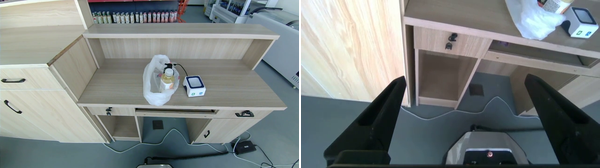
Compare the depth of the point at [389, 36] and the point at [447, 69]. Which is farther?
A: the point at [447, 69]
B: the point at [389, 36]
A
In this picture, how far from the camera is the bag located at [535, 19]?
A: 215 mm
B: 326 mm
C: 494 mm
C
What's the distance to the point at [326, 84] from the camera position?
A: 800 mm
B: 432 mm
A
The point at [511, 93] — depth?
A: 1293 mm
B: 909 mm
A
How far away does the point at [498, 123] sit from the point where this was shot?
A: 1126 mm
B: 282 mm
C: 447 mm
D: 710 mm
A
